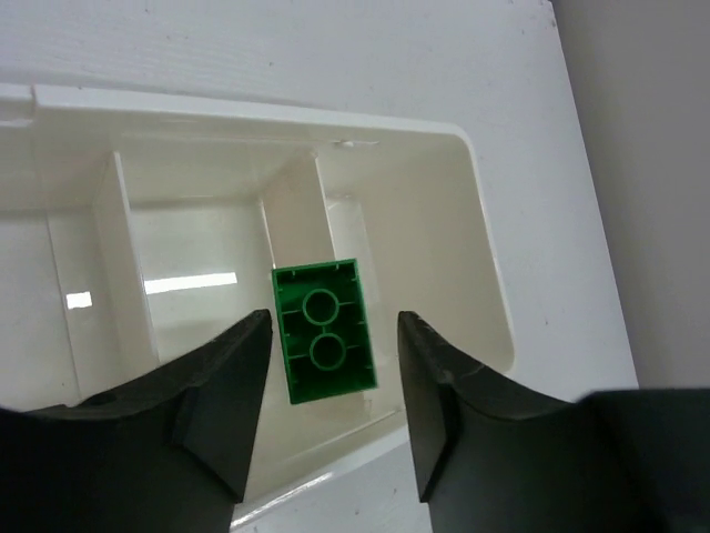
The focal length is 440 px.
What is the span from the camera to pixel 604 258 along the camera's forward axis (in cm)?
53.3

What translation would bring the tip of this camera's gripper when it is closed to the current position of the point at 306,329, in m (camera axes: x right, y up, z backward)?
(-0.012, -0.004, -0.007)

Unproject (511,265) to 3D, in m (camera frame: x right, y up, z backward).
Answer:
(0.147, 0.006, -0.411)

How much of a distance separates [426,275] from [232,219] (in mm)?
121

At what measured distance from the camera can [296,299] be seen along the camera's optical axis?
158mm

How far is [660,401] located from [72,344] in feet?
0.729

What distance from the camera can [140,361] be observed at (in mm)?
175

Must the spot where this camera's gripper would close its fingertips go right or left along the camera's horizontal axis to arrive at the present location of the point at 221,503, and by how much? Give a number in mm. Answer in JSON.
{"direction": "left", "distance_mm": 23}

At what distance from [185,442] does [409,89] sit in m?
0.350

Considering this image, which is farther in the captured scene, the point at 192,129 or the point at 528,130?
the point at 528,130

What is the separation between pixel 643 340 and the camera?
56.4cm

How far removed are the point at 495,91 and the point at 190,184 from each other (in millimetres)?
352

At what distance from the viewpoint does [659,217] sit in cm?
53.5

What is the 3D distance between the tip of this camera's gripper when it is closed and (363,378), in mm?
24

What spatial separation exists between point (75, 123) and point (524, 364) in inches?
15.00

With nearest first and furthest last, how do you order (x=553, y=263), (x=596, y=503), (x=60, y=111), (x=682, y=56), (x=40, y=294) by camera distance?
(x=596, y=503), (x=60, y=111), (x=40, y=294), (x=553, y=263), (x=682, y=56)

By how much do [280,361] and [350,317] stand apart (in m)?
0.106

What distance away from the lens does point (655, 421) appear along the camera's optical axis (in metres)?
0.032

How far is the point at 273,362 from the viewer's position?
0.249 m

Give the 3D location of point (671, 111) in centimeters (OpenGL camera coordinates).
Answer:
(37.4, 19.2, -51.1)

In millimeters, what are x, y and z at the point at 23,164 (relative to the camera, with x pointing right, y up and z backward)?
(-119, 38, -153)

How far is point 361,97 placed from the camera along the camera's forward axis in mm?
328

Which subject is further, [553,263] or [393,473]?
[553,263]

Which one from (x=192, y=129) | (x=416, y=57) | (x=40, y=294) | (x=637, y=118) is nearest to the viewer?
(x=192, y=129)

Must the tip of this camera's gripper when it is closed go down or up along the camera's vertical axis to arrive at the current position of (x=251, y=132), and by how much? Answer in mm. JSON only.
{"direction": "up", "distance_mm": 72}

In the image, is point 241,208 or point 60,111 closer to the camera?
point 60,111

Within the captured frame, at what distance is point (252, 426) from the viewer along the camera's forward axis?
0.386ft
